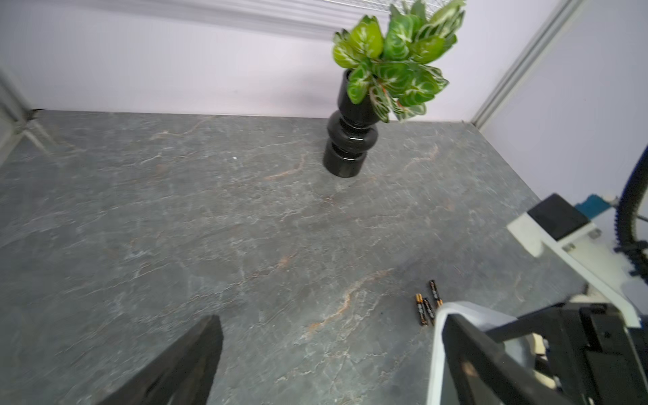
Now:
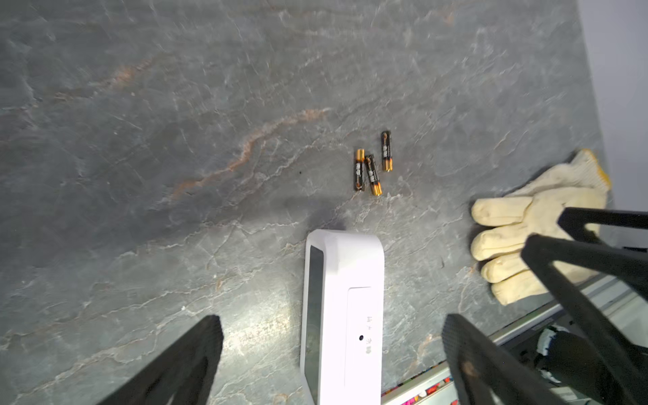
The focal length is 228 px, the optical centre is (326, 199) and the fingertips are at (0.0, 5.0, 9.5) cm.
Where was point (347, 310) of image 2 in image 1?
out of view
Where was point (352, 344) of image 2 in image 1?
out of view
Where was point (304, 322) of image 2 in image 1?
out of view
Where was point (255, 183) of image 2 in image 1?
[355, 322]
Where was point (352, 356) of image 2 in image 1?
out of view
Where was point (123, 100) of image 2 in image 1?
[283, 274]
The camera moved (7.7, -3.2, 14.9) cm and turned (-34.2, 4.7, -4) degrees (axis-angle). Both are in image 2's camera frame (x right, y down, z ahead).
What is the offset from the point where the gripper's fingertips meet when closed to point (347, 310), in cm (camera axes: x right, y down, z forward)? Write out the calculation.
In image 1: out of view, so can't triangulate
Depth by eye ≈ 16.3 cm
Right of the camera ≈ 1.5 cm
Down from the camera ≈ 7.4 cm
From the fingertips = (right, down, depth) − fingertips = (1.5, 7.4, 16.3) − (0.0, 5.0, 9.5) = (1.5, 2.4, 6.8) cm
Is that point where the fingertips would close? no
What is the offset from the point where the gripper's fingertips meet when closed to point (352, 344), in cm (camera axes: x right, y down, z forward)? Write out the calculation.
In image 1: out of view, so can't triangulate
Depth by eye ≈ 16.4 cm
Right of the camera ≈ 1.9 cm
Down from the camera ≈ 9.8 cm
From the fingertips = (right, down, depth) − fingertips = (1.9, 9.8, 16.4) − (0.0, 5.0, 9.5) = (1.9, 4.8, 6.9) cm
Is that point where the fingertips would close? no
